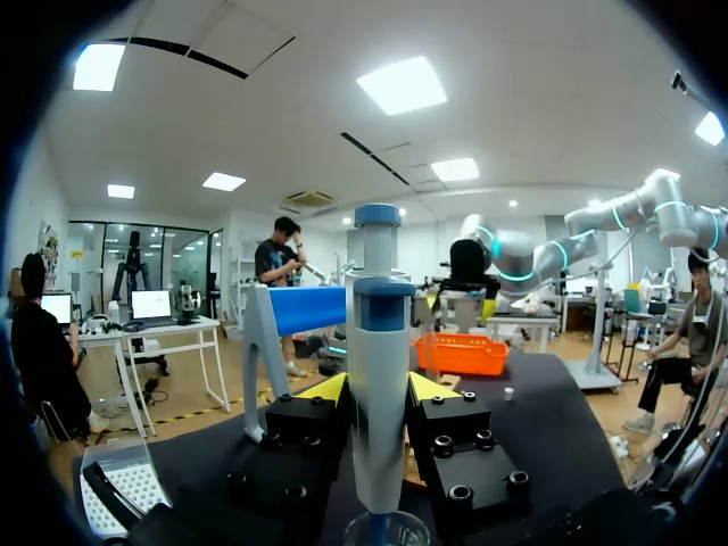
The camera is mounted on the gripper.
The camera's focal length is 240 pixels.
The camera is separated from the point at (x=374, y=108) by 1.82 m.
The camera is separated from the pipette seen at (x=378, y=377) by 0.08 m.
Measured point to point, the pipette seen at (x=378, y=377) and the point at (x=197, y=243) are 6.32 m apart.
Looking through the camera, the point at (x=283, y=166) is about 2.87 m away.
The distance of the point at (x=207, y=213) from the point at (x=283, y=166) is about 2.93 m.
